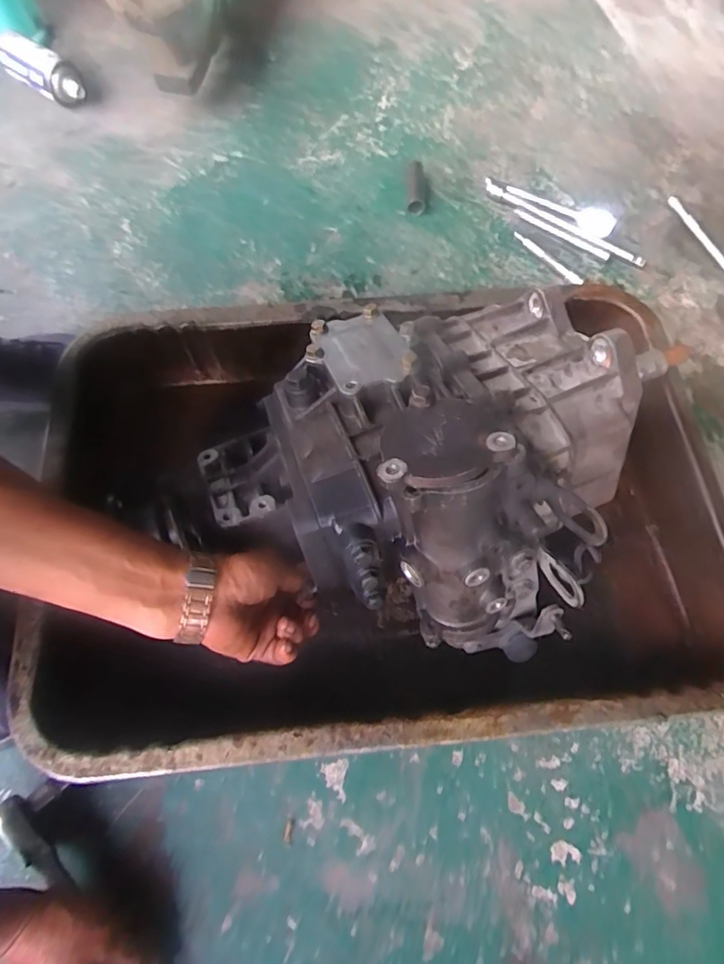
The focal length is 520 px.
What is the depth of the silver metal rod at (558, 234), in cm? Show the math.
Edges: (514, 210), (609, 257)
True span across the line of sight ~ 15.2 cm
Apparent span = sqrt((609 - 514)**2 + (257 - 210)**2) = 106 px
Depth = focal length * true span / apparent span = 520 * 15.2 / 106 = 74.6 cm
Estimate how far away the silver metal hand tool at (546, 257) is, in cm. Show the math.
Edges: (513, 234), (580, 284)
True span across the line of sight ~ 11.8 cm
Apparent span = sqrt((580 - 513)**2 + (284 - 234)**2) = 84 px
Depth = focal length * true span / apparent span = 520 * 11.8 / 84 = 73.0 cm
